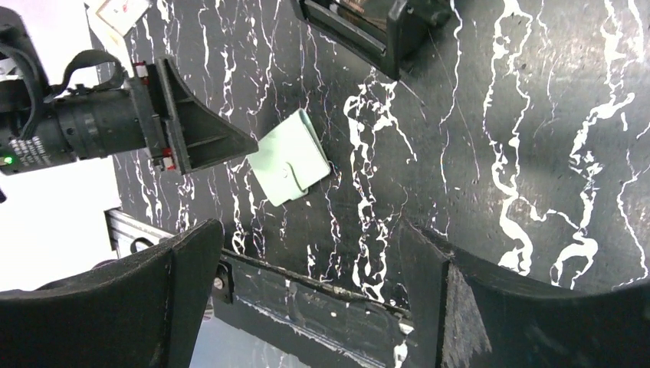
Q: Looking from the camera, how much further away is point <22, 254> than point <129, 337>?
A: 54.4 cm.
Q: Estimate the distance that separates point <539, 186> and point <433, 281>.
A: 19.8 cm.
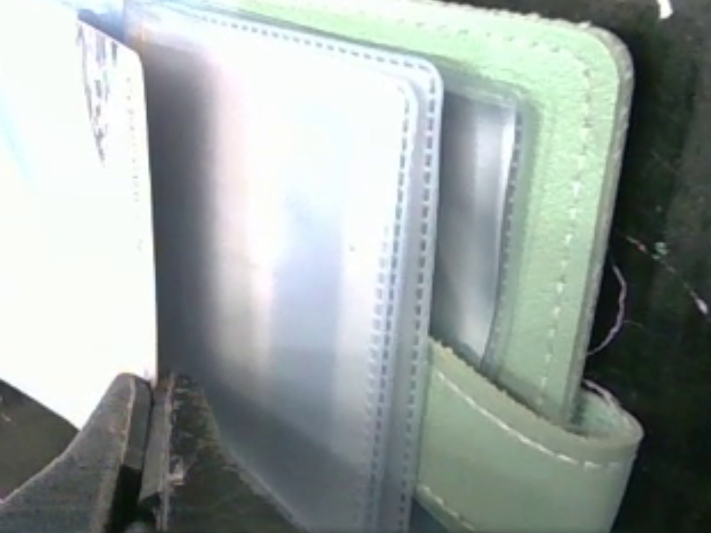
Q: Looking from the camera, how much further away is point <28, 216> than point <650, 30>?
A: 8.0 cm.
Q: Estimate the distance that separates point <650, 30> and point <28, 216>.
A: 12.4 cm.
